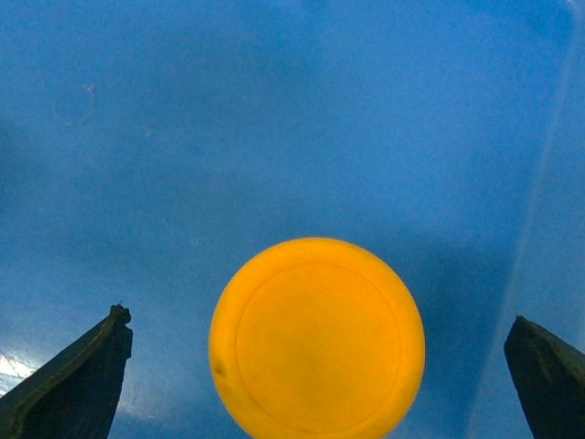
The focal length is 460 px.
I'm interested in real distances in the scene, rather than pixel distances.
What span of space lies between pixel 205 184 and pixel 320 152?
0.043 metres

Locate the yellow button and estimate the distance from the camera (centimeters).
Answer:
(317, 346), 7.9 centimeters

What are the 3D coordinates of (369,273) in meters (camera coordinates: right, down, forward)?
(0.014, 0.010, 0.082)

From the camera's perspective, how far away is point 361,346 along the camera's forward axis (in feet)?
0.259

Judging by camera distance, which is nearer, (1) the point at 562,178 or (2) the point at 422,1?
(1) the point at 562,178

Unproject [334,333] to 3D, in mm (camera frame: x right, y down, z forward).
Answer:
(7, 20, 80)

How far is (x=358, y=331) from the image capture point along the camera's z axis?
0.080 metres

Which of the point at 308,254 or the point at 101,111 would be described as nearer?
the point at 308,254

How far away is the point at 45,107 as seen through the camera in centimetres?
17.1

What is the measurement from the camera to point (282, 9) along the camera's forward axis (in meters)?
0.180

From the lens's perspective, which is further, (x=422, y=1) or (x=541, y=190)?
(x=422, y=1)

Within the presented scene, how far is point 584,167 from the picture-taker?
0.146 meters

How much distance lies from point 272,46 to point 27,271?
0.121 meters

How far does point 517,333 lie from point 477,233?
2.53 inches

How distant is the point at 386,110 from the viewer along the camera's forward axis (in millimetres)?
170

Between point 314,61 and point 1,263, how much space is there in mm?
134

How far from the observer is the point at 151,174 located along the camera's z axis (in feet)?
0.538

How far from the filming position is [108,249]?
0.516ft
